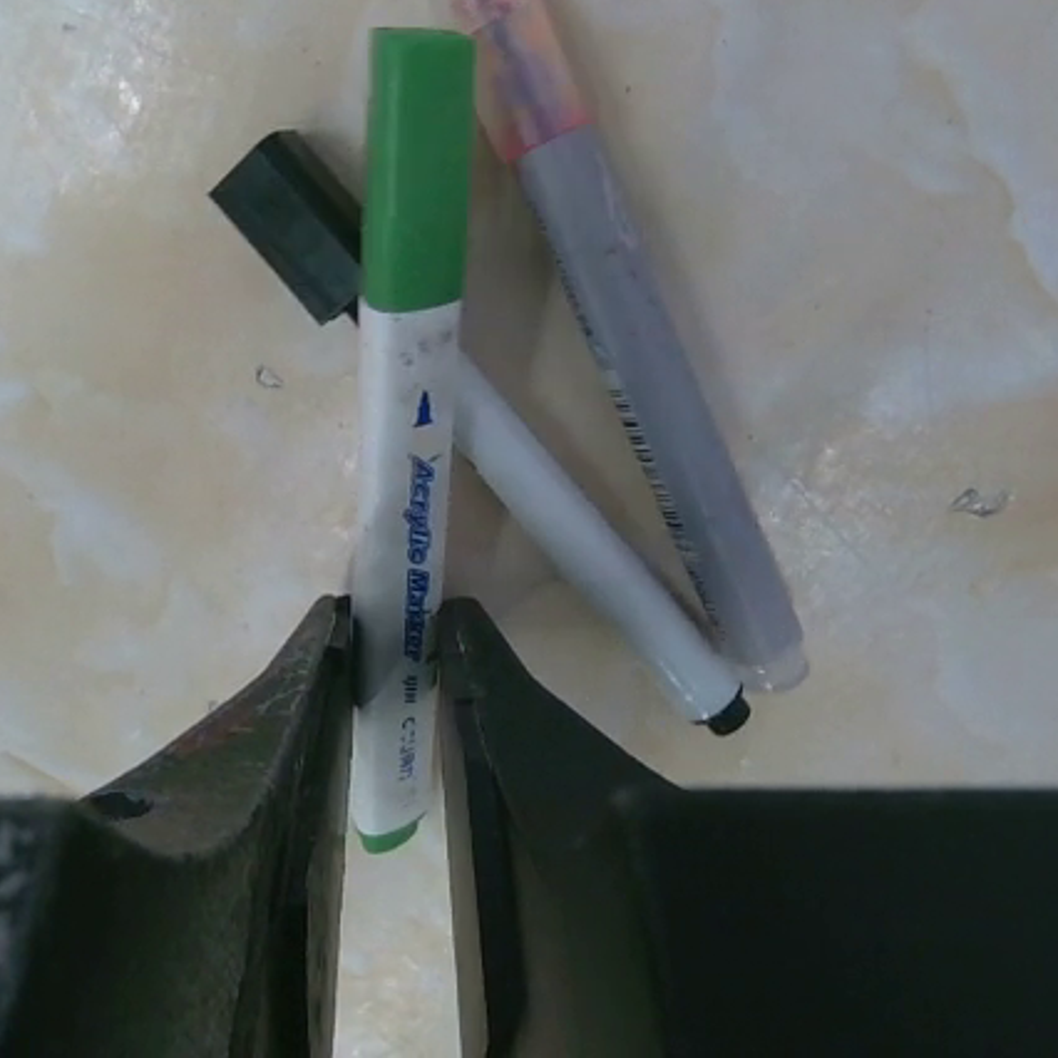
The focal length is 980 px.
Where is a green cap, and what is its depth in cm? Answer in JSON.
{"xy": [423, 70], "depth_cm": 10.5}
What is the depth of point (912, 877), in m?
0.033
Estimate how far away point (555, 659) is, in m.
0.152
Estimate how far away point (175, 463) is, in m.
0.153
